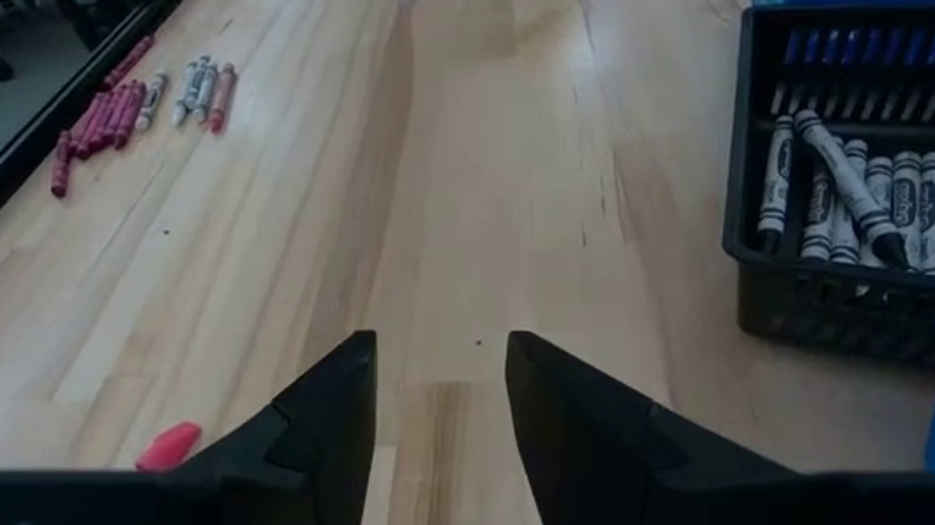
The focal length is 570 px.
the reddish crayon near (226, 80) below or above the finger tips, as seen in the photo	Above.
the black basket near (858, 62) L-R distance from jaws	18.5 cm to the right.
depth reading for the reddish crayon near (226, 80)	43.0 cm.
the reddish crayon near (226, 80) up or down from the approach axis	Up.
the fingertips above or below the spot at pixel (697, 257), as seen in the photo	Below.
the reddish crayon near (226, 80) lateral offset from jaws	14.3 cm to the left.
